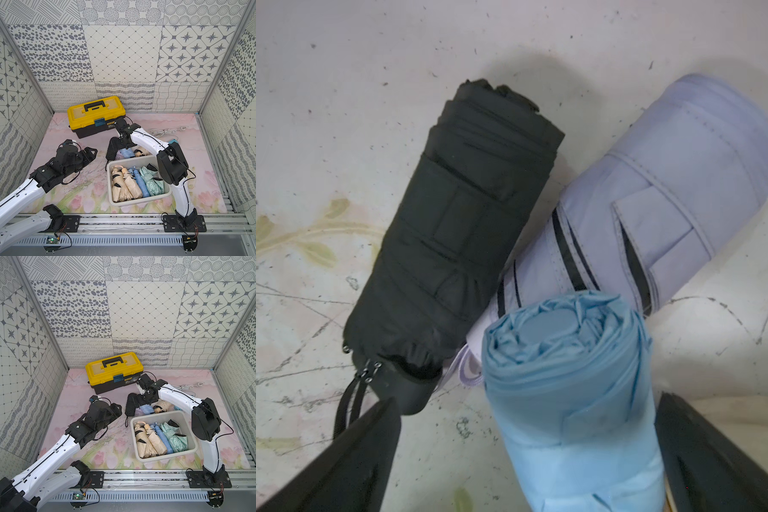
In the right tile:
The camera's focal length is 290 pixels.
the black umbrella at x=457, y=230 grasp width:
5.5 centimeters
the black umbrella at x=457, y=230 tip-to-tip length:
15.4 centimeters
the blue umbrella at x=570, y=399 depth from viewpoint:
8.7 centimeters
